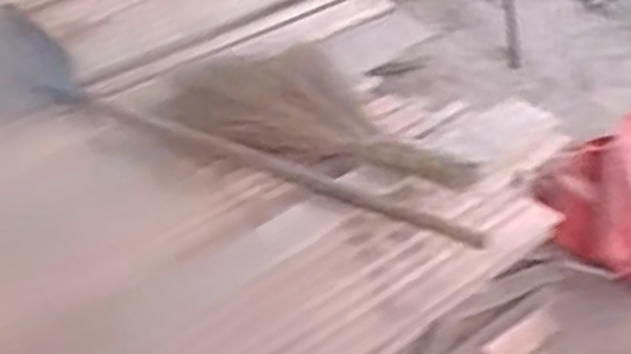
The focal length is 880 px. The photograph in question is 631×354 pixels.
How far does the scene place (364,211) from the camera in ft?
5.536

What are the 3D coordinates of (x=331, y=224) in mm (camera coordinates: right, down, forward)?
(29, 87, 1622)

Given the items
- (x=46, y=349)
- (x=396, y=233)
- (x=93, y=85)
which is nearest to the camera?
(x=46, y=349)

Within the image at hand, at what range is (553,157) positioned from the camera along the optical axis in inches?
71.99

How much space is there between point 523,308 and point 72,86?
116.2cm

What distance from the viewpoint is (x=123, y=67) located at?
2.207 metres

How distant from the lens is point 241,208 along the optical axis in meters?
1.780

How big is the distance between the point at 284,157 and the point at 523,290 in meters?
0.551

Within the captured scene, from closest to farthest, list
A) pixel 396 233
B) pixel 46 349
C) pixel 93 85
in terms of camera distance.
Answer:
pixel 46 349 < pixel 396 233 < pixel 93 85

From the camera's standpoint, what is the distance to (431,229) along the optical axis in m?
1.670

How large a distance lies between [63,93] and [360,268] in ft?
3.116

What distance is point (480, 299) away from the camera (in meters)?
1.754

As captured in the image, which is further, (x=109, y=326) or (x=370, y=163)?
(x=370, y=163)

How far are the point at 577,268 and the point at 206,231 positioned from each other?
751 millimetres

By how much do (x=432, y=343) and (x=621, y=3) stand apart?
1.576 m

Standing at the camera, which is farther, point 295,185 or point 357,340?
point 295,185

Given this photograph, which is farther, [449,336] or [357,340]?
[449,336]

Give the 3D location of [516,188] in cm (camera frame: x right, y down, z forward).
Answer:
(39.8, 2.2, 176.0)

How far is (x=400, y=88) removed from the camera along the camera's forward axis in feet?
7.678

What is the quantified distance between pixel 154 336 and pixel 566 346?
803 mm

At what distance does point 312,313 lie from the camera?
154.7cm

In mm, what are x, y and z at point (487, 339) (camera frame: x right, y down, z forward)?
(334, 317, 1726)

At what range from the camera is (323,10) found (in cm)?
244.8
